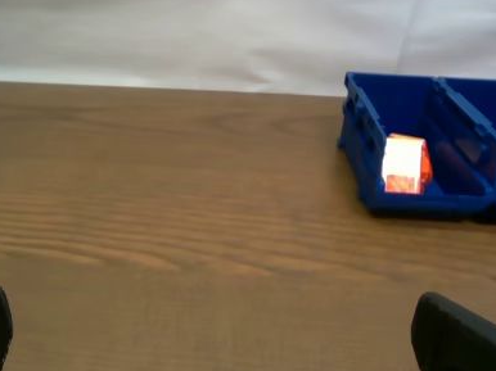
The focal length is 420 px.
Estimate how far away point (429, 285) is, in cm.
31.2
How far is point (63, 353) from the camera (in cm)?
26.4
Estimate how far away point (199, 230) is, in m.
0.364
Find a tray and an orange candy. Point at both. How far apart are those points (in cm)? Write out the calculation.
Tray: at (361, 141), depth ≈ 39.7 cm
Orange candy: at (402, 162), depth ≈ 37.3 cm
Difference across the image ≈ 3.4 cm
Depth difference = 39.7 − 37.3 = 2.4 cm
Distance = √(difference across the image² + depth difference²) = √(3.4² + 2.4²) = 4.2 cm
